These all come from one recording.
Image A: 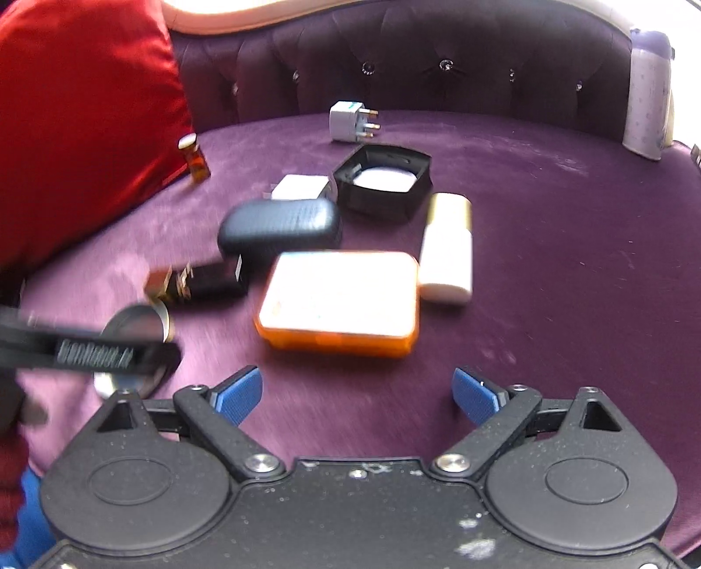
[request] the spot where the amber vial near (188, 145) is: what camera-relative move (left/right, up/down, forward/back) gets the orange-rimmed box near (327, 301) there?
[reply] Left by 0.16 meters, up by 0.15 meters, forward by 0.11 meters
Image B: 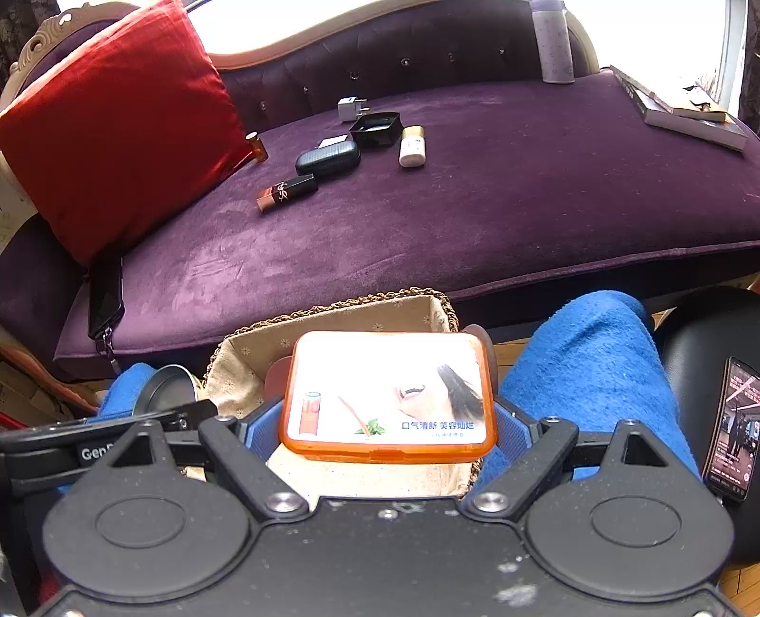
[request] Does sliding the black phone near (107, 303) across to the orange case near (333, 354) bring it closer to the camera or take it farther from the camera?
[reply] Closer
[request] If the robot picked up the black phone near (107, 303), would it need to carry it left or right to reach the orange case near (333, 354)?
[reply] Right
